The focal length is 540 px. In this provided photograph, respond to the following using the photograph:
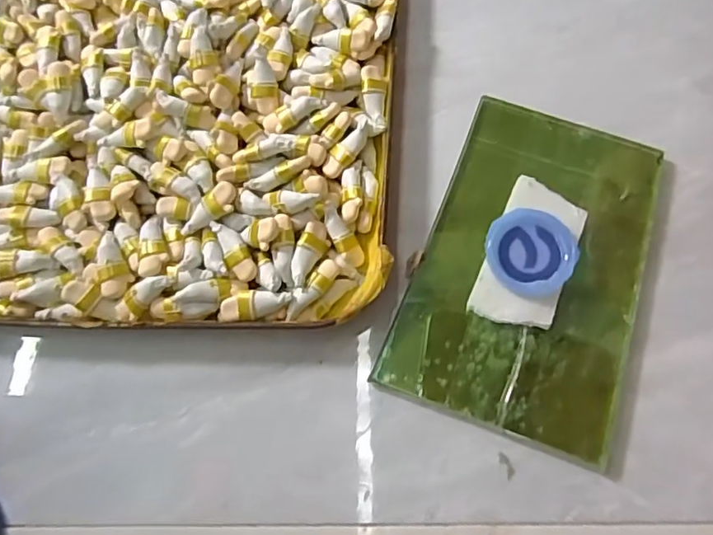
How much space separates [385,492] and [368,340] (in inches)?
1.69

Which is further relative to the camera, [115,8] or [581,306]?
[115,8]

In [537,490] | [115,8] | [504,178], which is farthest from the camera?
[115,8]

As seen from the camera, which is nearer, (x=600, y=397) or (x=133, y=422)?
(x=600, y=397)

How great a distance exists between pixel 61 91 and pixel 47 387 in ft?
0.329

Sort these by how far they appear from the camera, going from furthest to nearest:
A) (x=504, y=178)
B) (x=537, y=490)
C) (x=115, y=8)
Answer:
(x=115, y=8)
(x=504, y=178)
(x=537, y=490)

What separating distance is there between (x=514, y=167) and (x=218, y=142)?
0.327ft

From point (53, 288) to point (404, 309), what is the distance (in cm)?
11.3

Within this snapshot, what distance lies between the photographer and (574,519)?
15.3 centimetres

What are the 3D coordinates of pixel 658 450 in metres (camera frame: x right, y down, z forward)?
(0.085, 0.050, 0.154)

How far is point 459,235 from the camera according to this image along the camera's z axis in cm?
17.7

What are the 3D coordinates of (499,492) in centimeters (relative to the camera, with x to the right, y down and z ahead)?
(4.1, 6.2, 15.8)

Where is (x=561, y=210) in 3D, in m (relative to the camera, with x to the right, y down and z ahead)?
(0.066, -0.019, 0.169)

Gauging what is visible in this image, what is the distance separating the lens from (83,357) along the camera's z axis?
0.188 m

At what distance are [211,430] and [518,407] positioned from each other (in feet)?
0.305

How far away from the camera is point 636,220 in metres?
0.166

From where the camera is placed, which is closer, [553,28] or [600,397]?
[600,397]

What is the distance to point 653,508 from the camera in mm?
150

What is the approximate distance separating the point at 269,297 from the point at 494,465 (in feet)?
0.267

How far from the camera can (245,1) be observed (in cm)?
19.8

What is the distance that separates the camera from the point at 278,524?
166 mm

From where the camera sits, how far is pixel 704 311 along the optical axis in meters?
0.160

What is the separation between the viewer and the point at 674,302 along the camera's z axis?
0.162 m
